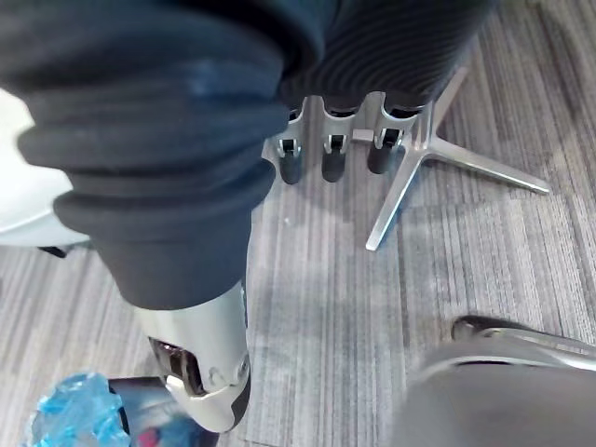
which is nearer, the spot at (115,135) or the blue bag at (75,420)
the spot at (115,135)

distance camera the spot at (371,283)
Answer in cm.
around 55.7 centimeters

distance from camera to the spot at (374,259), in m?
around 0.569 meters

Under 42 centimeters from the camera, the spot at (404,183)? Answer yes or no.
no

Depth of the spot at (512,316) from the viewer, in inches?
around 18.5 inches

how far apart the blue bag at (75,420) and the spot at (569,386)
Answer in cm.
around 51.0 centimeters

